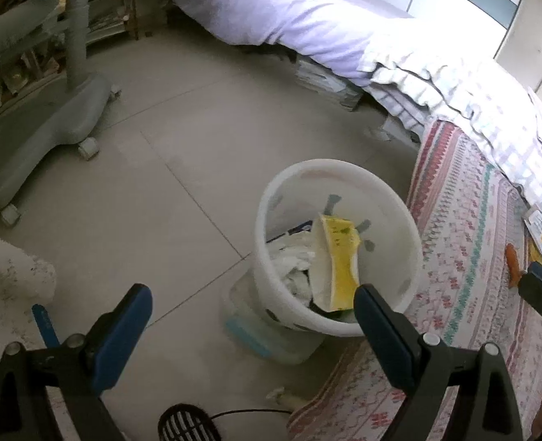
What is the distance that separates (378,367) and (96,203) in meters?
0.639

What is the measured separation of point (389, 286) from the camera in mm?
260

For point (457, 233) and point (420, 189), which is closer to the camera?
point (457, 233)

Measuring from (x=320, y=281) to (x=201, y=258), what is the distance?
0.279m

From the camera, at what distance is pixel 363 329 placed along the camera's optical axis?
9.7cm

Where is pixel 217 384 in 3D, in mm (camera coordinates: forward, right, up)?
(387, -92, -300)

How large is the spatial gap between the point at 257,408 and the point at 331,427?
0.265 meters

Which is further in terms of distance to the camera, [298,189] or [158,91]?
[158,91]

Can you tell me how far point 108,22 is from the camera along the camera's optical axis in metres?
0.786

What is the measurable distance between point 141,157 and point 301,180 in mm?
513

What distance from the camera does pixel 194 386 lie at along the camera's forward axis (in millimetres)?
376

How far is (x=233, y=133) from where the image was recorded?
69.9cm

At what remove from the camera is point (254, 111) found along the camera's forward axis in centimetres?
76.9

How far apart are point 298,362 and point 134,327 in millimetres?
321

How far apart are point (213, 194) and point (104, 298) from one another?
34.3 centimetres

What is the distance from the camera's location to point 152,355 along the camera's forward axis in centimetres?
38.9

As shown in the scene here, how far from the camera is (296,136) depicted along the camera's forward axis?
74.4 cm

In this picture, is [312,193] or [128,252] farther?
[128,252]

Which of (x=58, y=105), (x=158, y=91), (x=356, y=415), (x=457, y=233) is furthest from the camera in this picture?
(x=158, y=91)

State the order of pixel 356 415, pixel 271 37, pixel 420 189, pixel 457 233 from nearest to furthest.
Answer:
pixel 356 415
pixel 457 233
pixel 420 189
pixel 271 37

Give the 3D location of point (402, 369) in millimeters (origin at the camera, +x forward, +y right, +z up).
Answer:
(64, 44, -48)

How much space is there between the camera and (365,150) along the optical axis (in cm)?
78.3

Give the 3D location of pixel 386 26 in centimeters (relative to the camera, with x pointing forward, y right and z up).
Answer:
(43.1, 29.0, 46.5)
